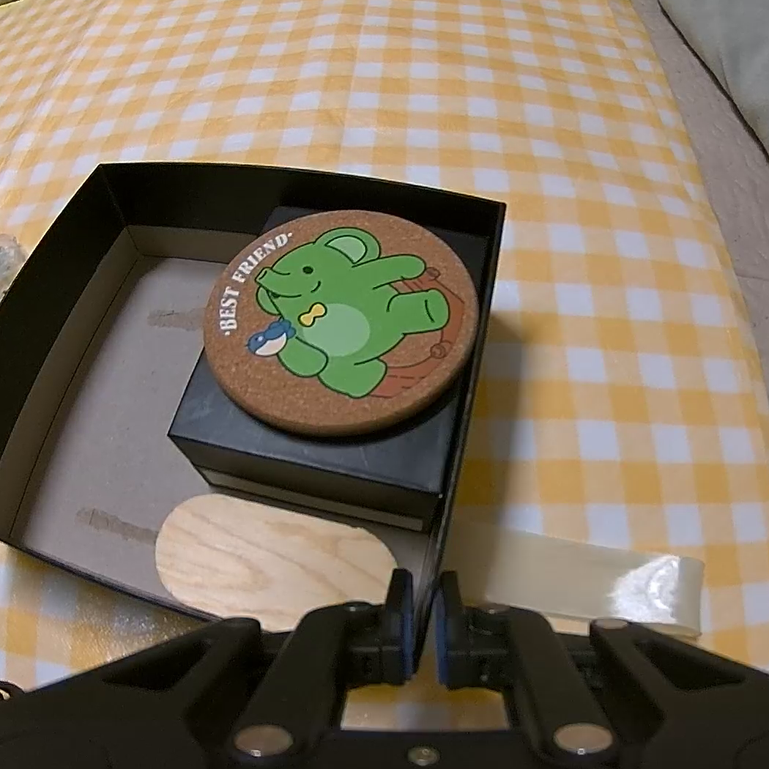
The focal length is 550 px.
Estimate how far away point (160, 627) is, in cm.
18.9
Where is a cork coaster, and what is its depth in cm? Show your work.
Location: (344, 318)
Edges: (203, 342), (477, 303)
Size in the image = √((477 - 203)² + (342 - 303)²) = 277 px
True size ≈ 9.6 cm
Depth = focal length × true size / size in the image = 550 × 9.6 / 277 = 19.1 cm
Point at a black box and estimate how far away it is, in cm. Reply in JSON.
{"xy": [51, 451], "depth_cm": 21.4}
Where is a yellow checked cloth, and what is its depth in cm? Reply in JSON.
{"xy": [491, 74], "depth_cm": 32.0}
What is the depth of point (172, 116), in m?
0.294
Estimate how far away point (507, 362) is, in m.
0.245
